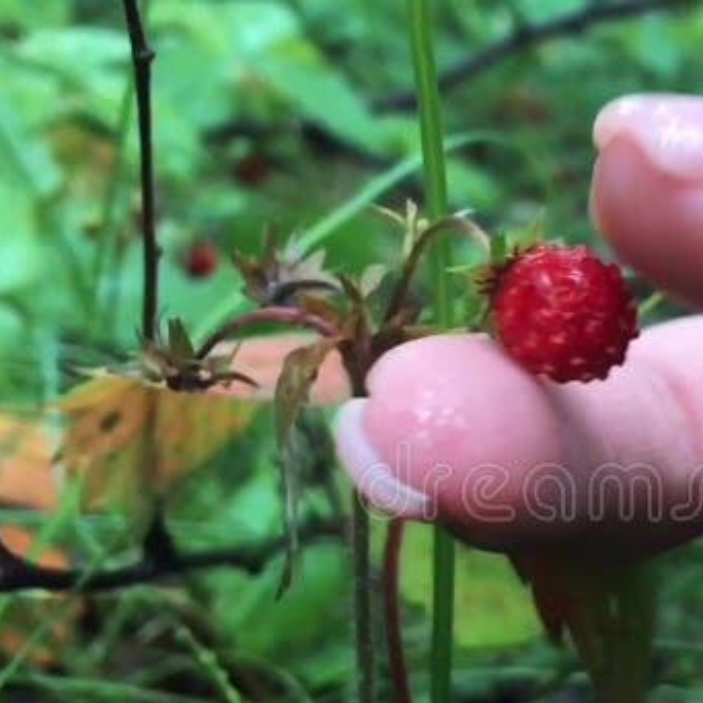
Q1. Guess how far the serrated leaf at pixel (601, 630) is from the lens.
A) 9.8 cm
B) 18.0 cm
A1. B

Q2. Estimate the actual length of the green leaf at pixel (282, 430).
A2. 1.6 cm

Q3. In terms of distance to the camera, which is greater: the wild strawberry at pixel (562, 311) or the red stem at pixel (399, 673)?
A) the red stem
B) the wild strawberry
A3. A

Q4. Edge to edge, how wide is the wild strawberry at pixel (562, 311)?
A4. 1.0 cm

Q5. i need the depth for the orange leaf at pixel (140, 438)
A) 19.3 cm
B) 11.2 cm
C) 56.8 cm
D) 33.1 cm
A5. A

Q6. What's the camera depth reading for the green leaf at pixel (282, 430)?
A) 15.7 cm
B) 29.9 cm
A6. A

